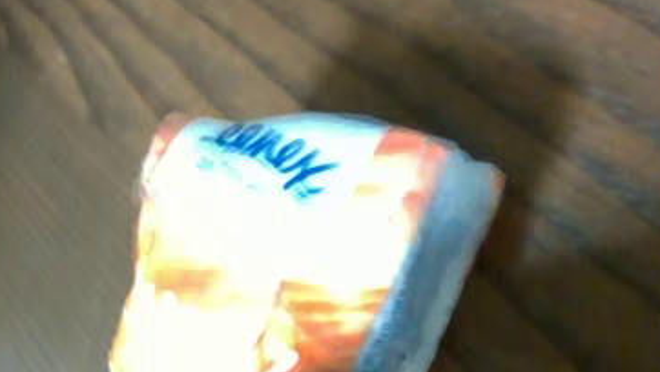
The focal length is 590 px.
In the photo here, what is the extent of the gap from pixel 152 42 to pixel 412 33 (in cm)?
7.9

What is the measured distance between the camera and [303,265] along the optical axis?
8.0 centimetres

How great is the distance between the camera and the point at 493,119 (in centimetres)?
10.7

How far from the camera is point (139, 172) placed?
16.1cm

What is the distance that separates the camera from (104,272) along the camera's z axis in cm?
16.6

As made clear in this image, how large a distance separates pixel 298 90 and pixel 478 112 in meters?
0.042

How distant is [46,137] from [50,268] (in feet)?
0.141

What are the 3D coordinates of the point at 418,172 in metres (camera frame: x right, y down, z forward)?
(0.011, -0.002, 0.079)

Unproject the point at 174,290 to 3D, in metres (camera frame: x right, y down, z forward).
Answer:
(-0.024, 0.016, 0.088)

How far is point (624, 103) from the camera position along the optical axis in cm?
9.5

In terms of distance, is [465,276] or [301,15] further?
[301,15]

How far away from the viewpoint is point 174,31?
157 millimetres

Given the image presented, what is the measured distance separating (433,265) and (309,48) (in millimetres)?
64

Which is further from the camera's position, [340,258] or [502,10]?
[502,10]

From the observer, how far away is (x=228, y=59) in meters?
0.145

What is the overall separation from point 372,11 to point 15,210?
145 mm

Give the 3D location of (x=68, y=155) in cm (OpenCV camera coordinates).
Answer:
(-8.2, -0.9, 18.1)

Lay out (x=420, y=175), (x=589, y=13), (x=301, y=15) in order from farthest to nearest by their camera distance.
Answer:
(x=301, y=15) → (x=589, y=13) → (x=420, y=175)

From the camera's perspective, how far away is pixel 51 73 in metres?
0.190

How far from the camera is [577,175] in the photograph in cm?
9.8

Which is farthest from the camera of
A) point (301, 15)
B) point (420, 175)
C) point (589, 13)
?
point (301, 15)

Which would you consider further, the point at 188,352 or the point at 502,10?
the point at 502,10

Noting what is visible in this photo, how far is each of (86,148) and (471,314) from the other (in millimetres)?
126
